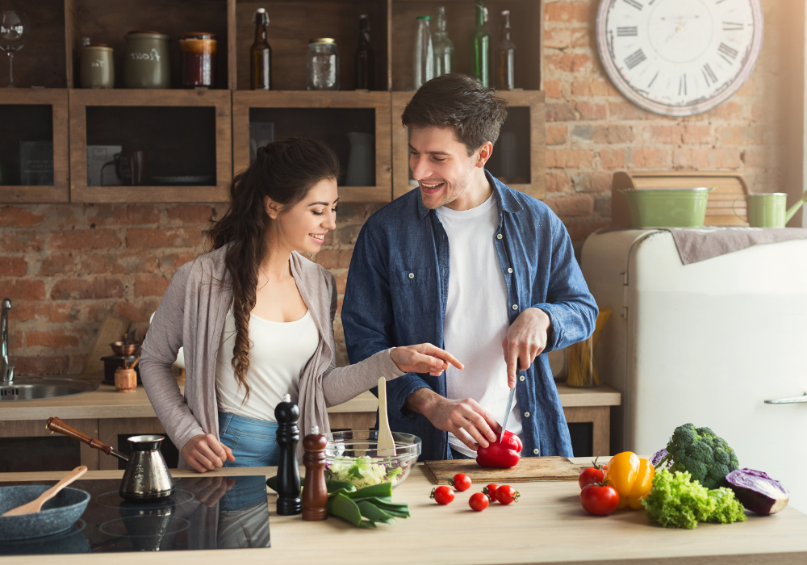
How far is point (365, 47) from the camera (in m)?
2.85
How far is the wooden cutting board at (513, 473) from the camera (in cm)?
153.7
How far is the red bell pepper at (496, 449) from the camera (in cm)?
153.9
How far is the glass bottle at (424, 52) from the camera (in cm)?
283.4
